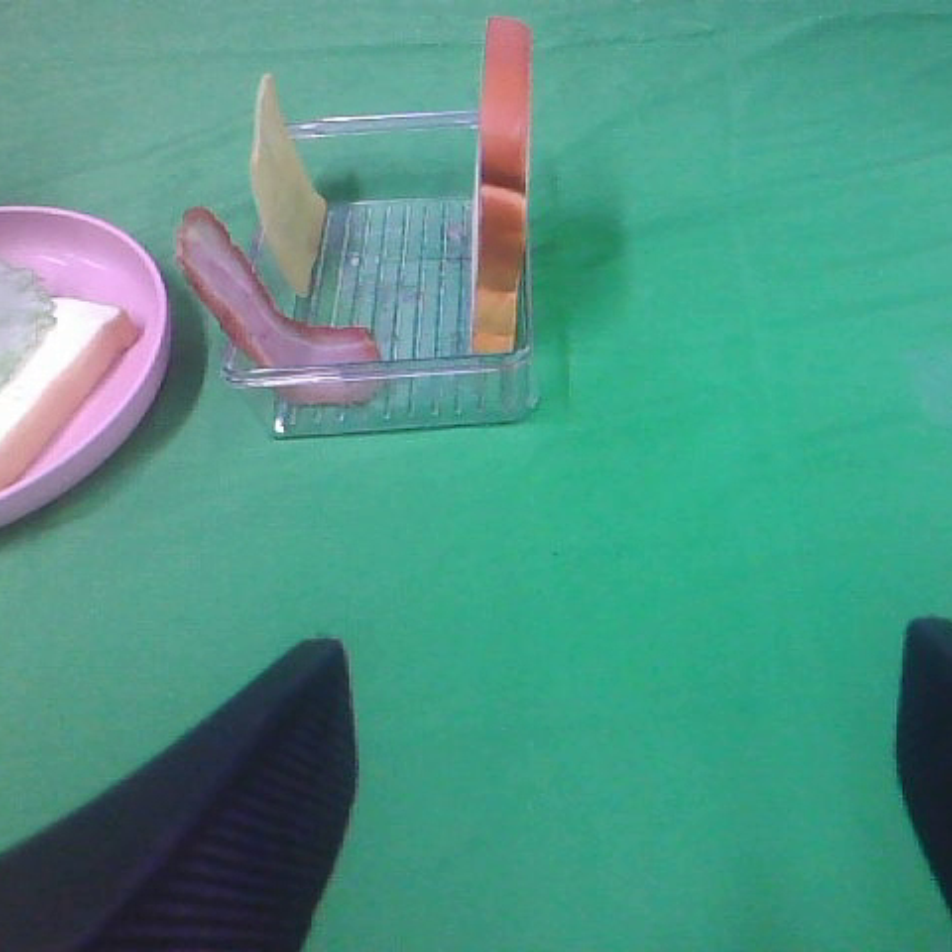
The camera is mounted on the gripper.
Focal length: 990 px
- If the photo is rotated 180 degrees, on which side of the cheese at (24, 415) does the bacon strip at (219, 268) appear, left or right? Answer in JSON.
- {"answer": "left"}
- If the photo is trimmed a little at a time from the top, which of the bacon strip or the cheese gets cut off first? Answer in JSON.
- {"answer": "the bacon strip"}
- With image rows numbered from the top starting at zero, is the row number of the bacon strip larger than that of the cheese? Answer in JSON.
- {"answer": "no"}
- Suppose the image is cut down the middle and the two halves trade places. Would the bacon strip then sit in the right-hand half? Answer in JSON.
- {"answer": "yes"}
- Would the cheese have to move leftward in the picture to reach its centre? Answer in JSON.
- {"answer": "no"}
